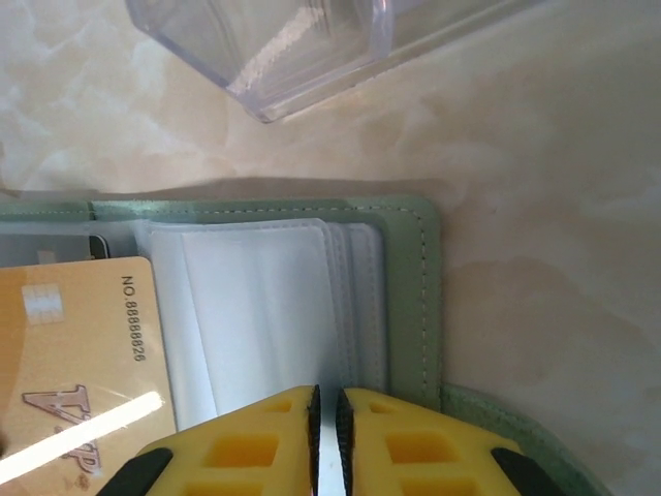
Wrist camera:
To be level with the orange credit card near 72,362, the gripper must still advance 1.9 cm.
